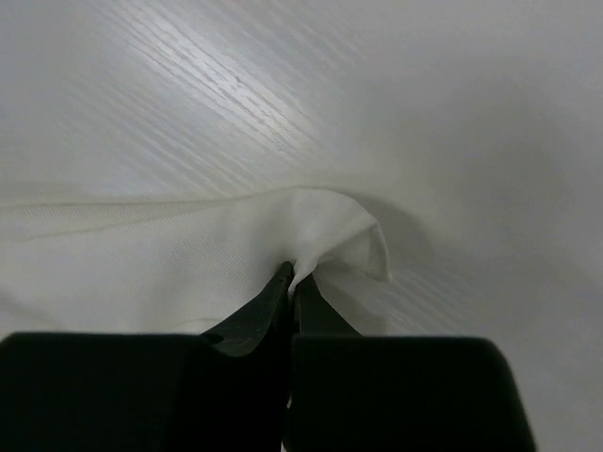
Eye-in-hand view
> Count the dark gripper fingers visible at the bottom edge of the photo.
Two.
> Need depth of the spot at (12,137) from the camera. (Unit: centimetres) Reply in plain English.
The distance between the camera and the spot at (12,137) comes out to 14.6 cm.
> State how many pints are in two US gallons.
16 pints.
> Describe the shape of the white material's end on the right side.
It is rounded along the top and folds down to a blunt corner.
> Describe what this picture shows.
A dark two-fingered gripper is pinching a piece of white fabric-like material above a smooth, pale grey surface.
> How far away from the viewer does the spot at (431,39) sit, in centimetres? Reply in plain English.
The camera is separated from the spot at (431,39) by 12.2 cm.
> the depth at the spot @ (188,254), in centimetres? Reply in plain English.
The spot @ (188,254) sits 14.3 cm from the camera.
